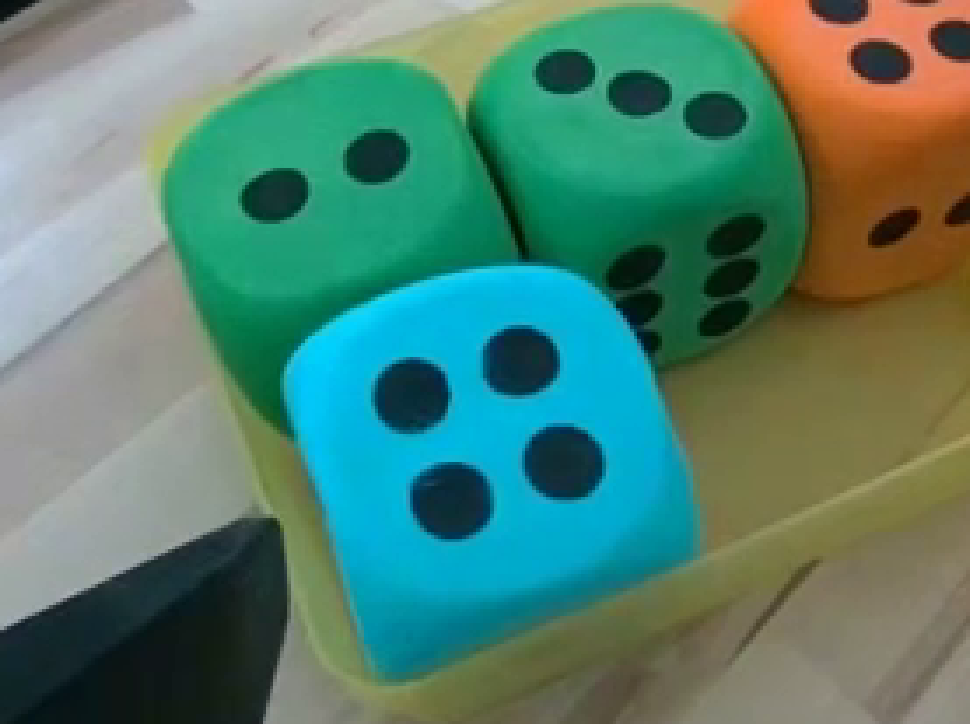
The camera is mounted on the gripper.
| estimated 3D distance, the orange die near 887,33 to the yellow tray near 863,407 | 4 inches. |
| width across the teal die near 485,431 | 3 inches. |
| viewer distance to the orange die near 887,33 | 12 inches. |
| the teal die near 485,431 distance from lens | 10 inches. |
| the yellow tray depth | 14 inches. |
